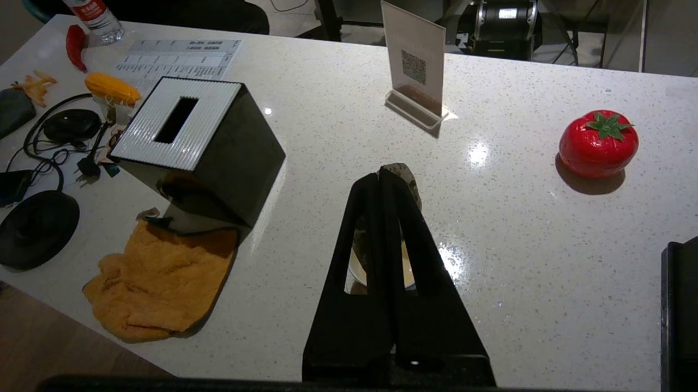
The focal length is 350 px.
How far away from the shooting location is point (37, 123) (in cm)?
73.7

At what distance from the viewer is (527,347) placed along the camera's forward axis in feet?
1.21

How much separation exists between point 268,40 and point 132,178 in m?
0.38

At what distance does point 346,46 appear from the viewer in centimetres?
65.2

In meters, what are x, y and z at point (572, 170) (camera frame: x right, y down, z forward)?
(0.273, -0.036, 0.429)

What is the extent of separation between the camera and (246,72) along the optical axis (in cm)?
68.1

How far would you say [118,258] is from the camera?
489mm

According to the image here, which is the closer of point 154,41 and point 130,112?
point 130,112

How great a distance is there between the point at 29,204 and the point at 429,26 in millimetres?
705

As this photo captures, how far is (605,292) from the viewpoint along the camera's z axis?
37.5 cm

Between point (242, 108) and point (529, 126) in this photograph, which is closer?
point (242, 108)

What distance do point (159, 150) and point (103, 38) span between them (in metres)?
0.63

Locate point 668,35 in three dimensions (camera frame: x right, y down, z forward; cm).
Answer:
(79.3, -41.3, 86.6)

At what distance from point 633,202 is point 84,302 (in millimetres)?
740

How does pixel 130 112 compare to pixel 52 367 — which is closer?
pixel 130 112

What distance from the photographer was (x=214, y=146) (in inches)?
15.79

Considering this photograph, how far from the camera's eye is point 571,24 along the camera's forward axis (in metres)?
1.52
